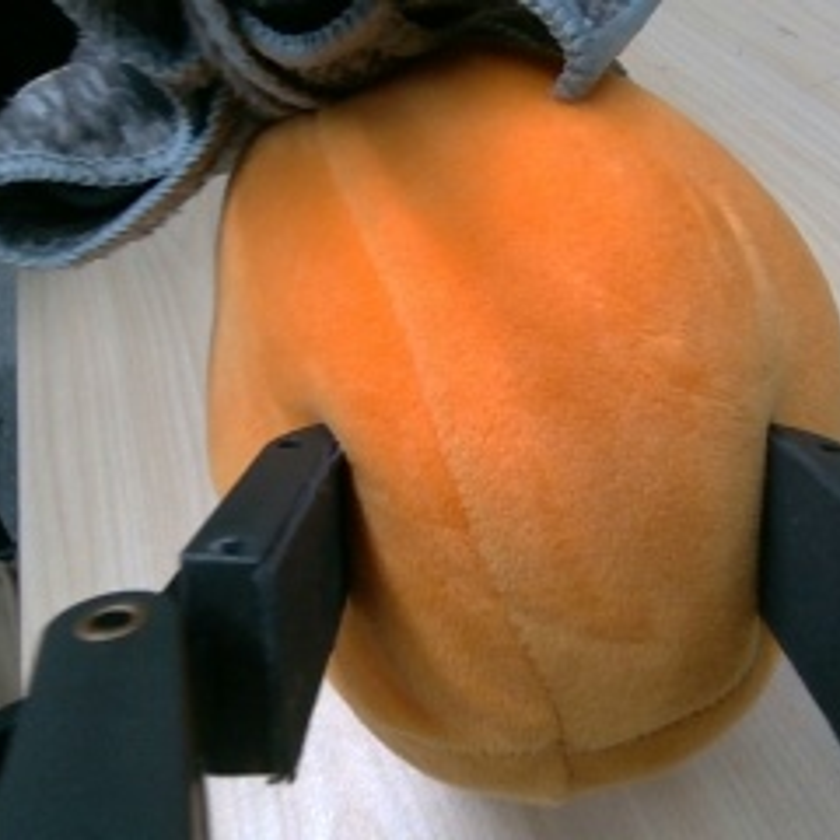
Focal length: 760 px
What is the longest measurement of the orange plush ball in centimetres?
About 9.8cm.

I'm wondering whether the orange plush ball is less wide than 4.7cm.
Nope.

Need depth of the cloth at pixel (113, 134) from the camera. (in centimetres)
About 12.4cm.

